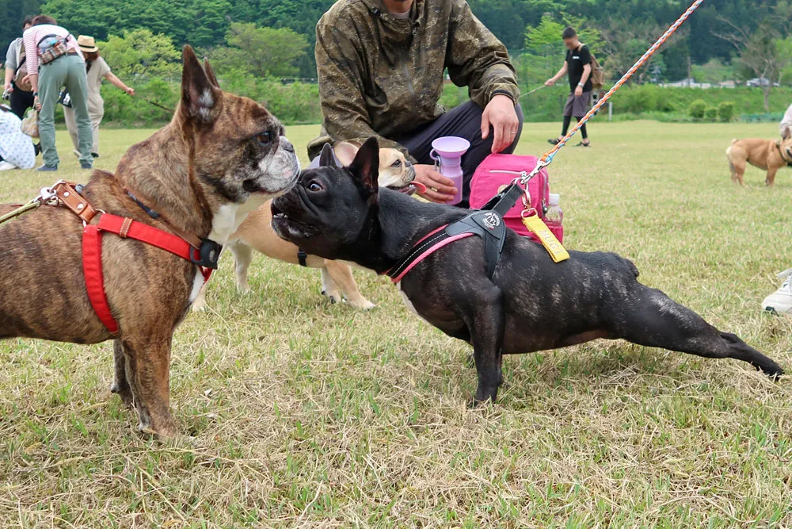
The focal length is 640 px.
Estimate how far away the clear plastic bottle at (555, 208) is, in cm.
362.9
